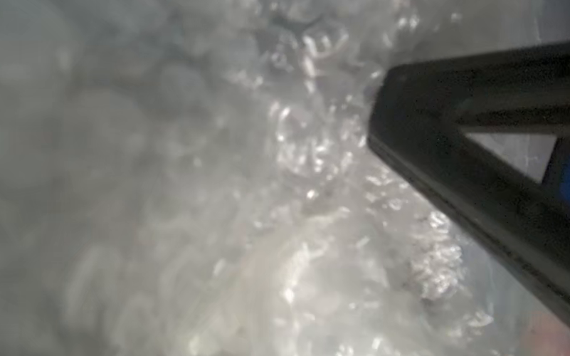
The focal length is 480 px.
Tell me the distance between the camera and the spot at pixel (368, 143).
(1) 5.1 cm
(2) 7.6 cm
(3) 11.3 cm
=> 3
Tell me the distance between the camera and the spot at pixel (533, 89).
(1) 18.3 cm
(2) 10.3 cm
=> 2
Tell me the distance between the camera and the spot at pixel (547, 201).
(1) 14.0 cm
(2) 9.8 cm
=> 2
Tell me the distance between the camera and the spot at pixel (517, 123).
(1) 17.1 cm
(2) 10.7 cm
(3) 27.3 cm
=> 2
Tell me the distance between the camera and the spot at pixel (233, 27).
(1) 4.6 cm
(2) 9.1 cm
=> 2
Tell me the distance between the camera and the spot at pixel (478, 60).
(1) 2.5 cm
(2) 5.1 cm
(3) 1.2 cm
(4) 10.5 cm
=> 4
